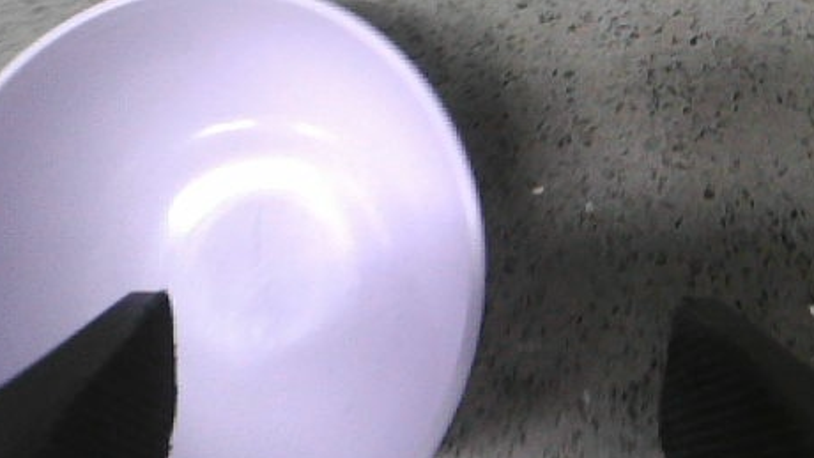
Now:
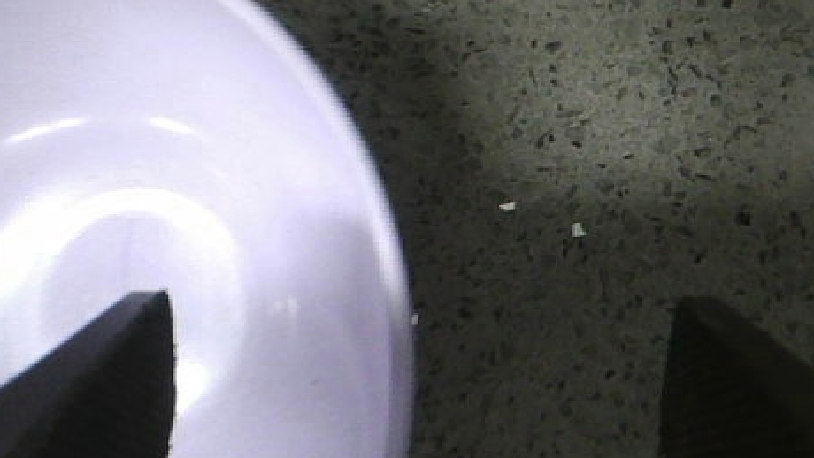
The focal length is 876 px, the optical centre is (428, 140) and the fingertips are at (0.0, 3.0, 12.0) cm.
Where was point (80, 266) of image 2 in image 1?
[227, 226]
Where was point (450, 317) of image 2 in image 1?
[497, 272]
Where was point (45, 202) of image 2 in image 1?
[206, 182]
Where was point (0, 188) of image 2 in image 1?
[175, 171]
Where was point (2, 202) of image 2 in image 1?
[175, 181]
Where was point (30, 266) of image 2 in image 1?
[191, 225]
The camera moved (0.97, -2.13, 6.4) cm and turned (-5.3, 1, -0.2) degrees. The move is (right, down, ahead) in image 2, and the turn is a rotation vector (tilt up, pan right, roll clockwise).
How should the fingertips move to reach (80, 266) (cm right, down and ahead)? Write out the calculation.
Same point in image 1: (227, 226)
Lens distortion: small
Without the rotation = (227, 226) rotated by (5.3, -1, 0.2) degrees = (212, 144)
Disparity in x = 212 - 80 = 132 px
Pixels from centre = 212 - 428 = -216 px
Depth = (focal length * move right - pixels from centre * move ahead) / disparity = (876 * 0.97 - (-216) * 6.4) / 132 = (849.72 - (-1382.4)) / 132 = 2232.12 / 132 = 16.9 cm
Right of the camera = (x - centre x) * depth / focal length = (80 - 428) * 16.9 / 876 = -6.7 cm
Down from the camera = (y - centre y) * depth / focal length = (266 - 140) * 16.9 / 876 = 2.4 cm
From the fingertips = (right, down, depth) - fingertips = (-6.7, 2.4, 16.9) - (0.0, 3.0, 12.0) = (-6.7, -0.6, 4.9) cm
Between the fingers? no
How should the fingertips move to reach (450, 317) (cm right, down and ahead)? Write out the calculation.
Same point in image 1: (497, 272)
Lens distortion: small
Without the rotation = (497, 272) rotated by (5.3, -1, 0.2) degrees = (481, 190)
Disparity in y = 190 - 317 = -127 px
Pixels from centre = 190 - 140 = 50 px
Depth = (focal length * move down - pixels from centre * move ahead) / disparity = (876 * (-2.13) - 50 * 6.4) / (-127) = (-1865.88 - 320) / (-127) = -2185.88 / (-127) = 17.2 cm
Right of the camera = (x - centre x) * depth / focal length = (450 - 428) * 17.2 / 876 = 0.4 cm
Down from the camera = (y - centre y) * depth / focal length = (317 - 140) * 17.2 / 876 = 3.5 cm
From the fingertips = (right, down, depth) - fingertips = (0.4, 3.5, 17.2) - (0.0, 3.0, 12.0) = (0.4, 0.5, 5.2) cm
Between the fingers? no
